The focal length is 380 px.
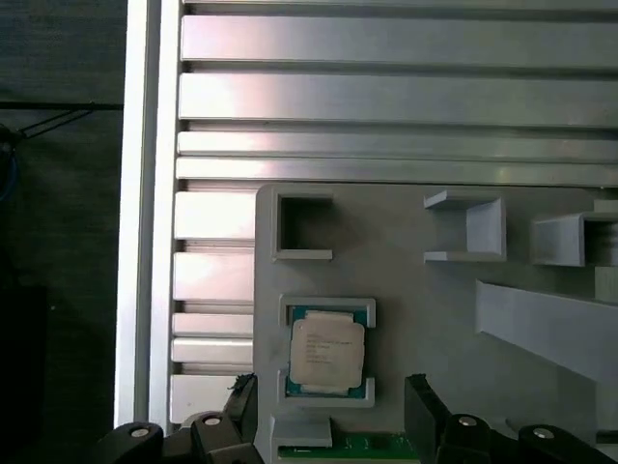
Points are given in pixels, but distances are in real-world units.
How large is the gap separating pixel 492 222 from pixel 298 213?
0.114 m

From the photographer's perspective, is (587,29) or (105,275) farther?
(105,275)

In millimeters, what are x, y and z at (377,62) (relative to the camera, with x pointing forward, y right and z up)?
(254, 47, 116)

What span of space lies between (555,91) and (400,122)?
10.6cm

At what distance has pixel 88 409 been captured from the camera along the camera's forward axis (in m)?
1.059

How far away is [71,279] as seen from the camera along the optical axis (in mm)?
1077

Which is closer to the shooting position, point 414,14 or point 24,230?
point 414,14

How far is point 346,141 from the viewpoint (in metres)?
0.254

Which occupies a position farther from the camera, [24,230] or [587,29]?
[24,230]

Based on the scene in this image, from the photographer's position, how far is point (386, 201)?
245mm

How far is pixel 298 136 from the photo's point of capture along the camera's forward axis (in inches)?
9.99

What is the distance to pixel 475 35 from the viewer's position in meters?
0.254

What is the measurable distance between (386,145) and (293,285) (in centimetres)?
11.0

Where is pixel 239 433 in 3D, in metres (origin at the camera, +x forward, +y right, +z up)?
(0.105, -0.018, -0.054)

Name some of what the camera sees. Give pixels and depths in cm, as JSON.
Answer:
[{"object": "fixture", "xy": [415, 243], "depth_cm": 24.4}]

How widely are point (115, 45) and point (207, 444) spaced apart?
1.309 meters

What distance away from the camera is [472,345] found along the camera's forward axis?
241mm

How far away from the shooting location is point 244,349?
0.815ft
